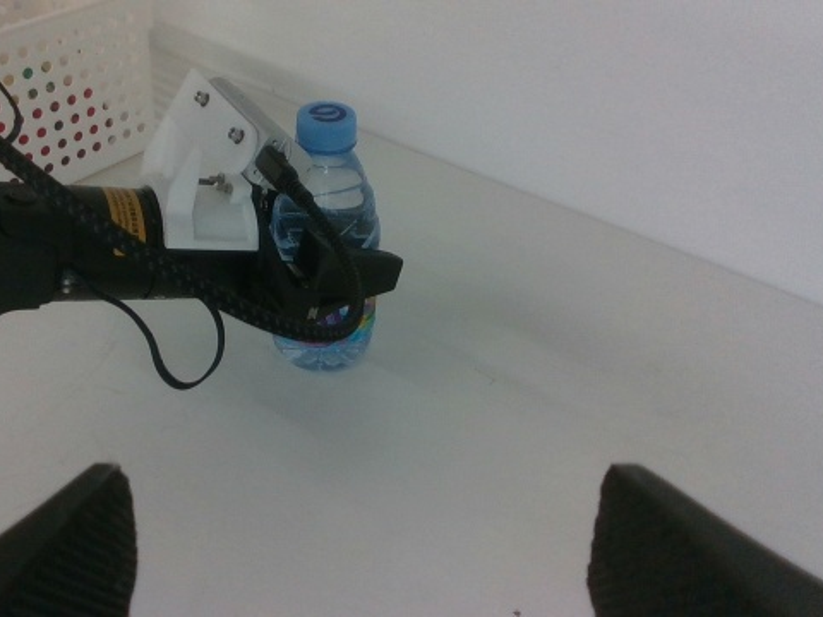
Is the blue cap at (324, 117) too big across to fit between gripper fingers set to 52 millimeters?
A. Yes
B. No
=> B
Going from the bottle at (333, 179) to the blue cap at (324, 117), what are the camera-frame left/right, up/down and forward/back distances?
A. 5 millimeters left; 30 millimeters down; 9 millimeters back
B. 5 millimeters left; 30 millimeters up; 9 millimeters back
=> B
